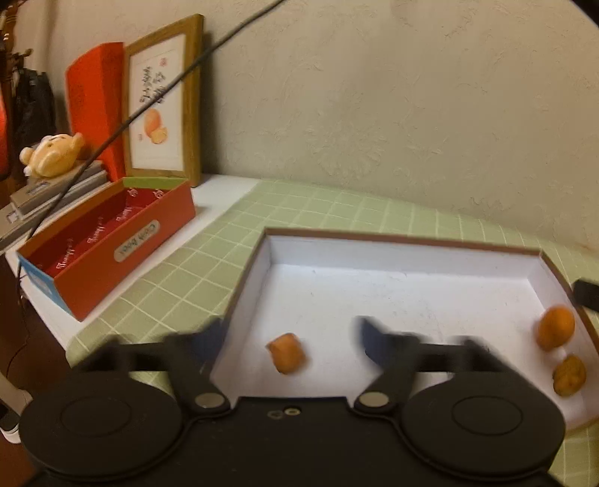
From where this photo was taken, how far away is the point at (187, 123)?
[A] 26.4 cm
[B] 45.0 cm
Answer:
B
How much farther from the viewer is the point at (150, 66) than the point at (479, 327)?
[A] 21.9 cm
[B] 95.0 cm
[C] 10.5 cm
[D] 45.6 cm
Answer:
A
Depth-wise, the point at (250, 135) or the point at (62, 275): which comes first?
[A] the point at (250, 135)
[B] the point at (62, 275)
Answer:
B
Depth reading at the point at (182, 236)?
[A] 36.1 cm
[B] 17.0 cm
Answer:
A
